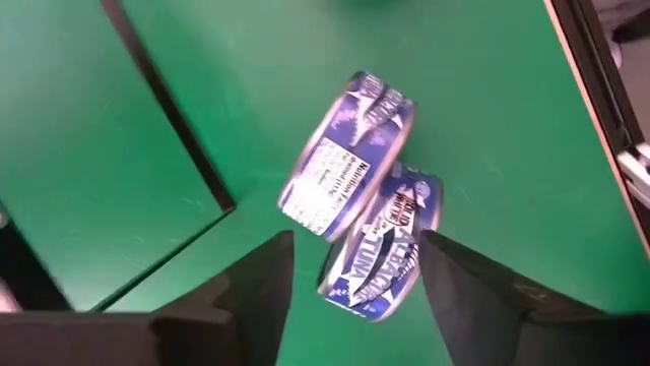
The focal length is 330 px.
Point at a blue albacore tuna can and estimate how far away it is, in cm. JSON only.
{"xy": [348, 156], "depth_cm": 13.0}
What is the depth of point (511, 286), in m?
0.067
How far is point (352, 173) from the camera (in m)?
0.131
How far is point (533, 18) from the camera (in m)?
0.188
